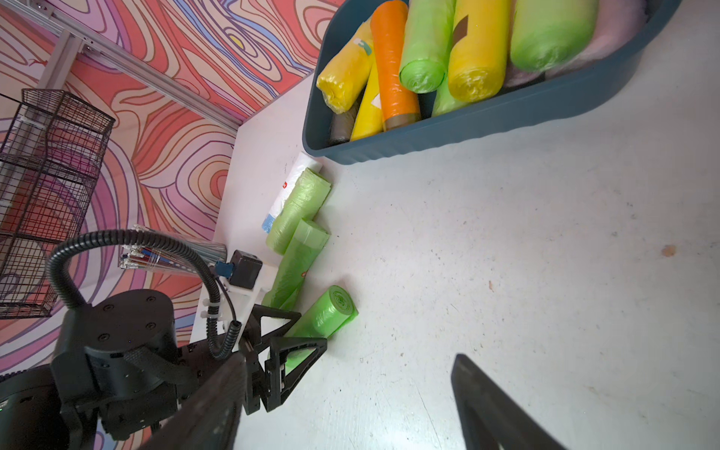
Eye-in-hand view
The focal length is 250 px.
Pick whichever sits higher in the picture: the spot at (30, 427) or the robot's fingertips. the robot's fingertips
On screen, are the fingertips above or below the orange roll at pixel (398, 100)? below
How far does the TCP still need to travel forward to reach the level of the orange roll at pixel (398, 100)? 10.2 in
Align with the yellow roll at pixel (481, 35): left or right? right
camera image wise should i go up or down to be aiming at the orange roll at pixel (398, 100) up
